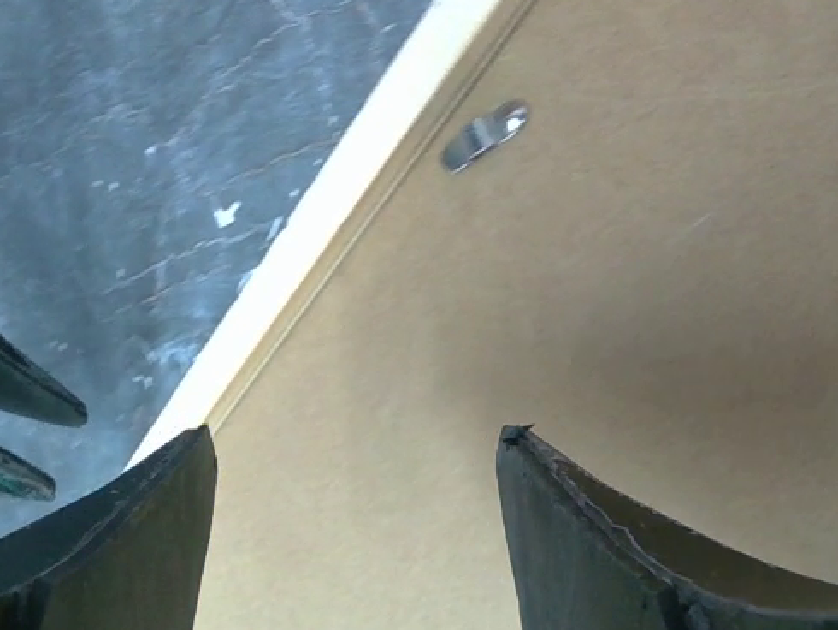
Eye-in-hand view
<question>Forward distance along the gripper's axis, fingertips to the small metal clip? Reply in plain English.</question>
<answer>The small metal clip lies ahead of the gripper tips, along the gripper axis, by 7.1 cm.</answer>
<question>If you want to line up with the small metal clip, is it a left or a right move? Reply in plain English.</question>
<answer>The side of the gripper that the small metal clip is on is the right.</answer>
